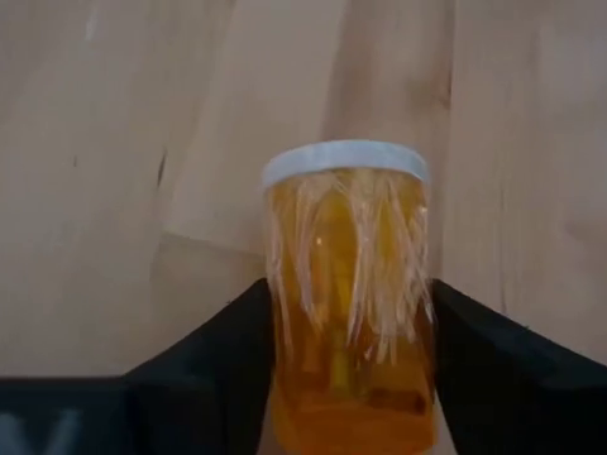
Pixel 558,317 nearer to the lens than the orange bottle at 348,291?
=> No
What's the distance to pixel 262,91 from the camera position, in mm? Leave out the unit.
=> 149
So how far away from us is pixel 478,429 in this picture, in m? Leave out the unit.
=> 0.074
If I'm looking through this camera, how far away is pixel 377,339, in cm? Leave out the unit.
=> 8.6
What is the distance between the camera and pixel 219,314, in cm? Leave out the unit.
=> 8.3
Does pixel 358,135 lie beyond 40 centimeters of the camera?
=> No
